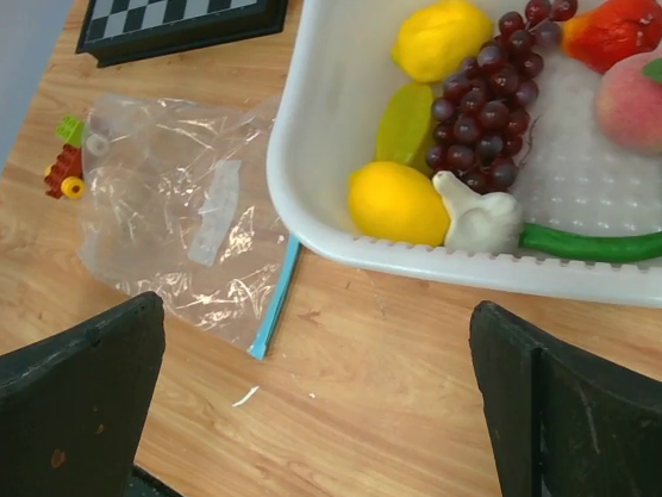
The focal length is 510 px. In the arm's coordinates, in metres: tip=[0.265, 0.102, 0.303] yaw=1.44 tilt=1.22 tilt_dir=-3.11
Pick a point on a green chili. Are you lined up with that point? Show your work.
Green chili: at (563, 244)
Where the gripper would land if lowered straight down: (483, 370)
Gap right in the picture ≈ 0.070 m
Gap up in the picture ≈ 0.085 m
Picture right, in the arm's axes = (cos(yaw), sin(yaw)) = (cos(1.44), sin(1.44)) = (0.130, 0.991)
Picture up, in the arm's axes = (-sin(yaw), cos(yaw)) = (-0.991, 0.130)
Move = gap right × picture right + gap up × picture up = 0.070 × (0.130, 0.991) + 0.085 × (-0.991, 0.130) = (-0.075, 0.080) m
New position = tip + move = (0.265, 0.102) + (-0.075, 0.080) = (0.190, 0.182) m
Length of the move = √((-0.075)² + 0.080²) = 0.110 m
Lined up (within 0.02 m)? 0.110 ≥ 0.02, so no
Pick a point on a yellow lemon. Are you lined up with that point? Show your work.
Yellow lemon: at (395, 203)
Where the gripper would land if lowered straight down: (483, 370)
Gap right in the picture ≈ -0.038 m
Gap up in the picture ≈ 0.114 m
Picture right, in the arm's axes = (cos(yaw), sin(yaw)) = (cos(1.44), sin(1.44)) = (0.130, 0.991)
Picture up, in the arm's axes = (-sin(yaw), cos(yaw)) = (-0.991, 0.130)
Move = gap right × picture right + gap up × picture up = -0.038 × (0.130, 0.991) + 0.114 × (-0.991, 0.130) = (-0.118, -0.023) m
New position = tip + move = (0.265, 0.102) + (-0.118, -0.023) = (0.147, 0.079) m
Length of the move = √((-0.118)² + (-0.023)²) = 0.120 m
Lined up (within 0.02 m)? 0.120 ≥ 0.02, so no
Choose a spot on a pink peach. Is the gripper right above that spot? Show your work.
Pink peach: at (648, 113)
Where the gripper would land if lowered straight down: (483, 370)
Gap right in the picture ≈ 0.132 m
Gap up in the picture ≈ 0.154 m
Picture right, in the arm's axes = (cos(yaw), sin(yaw)) = (cos(1.44), sin(1.44)) = (0.130, 0.991)
Picture up, in the arm's axes = (-sin(yaw), cos(yaw)) = (-0.991, 0.130)
Move = gap right × picture right + gap up × picture up = 0.132 × (0.130, 0.991) + 0.154 × (-0.991, 0.130) = (-0.135, 0.151) m
New position = tip + move = (0.265, 0.102) + (-0.135, 0.151) = (0.130, 0.253) m
Length of the move = √((-0.135)² + 0.151²) = 0.203 m
Lined up (within 0.02 m)? 0.203 ≥ 0.02, so no
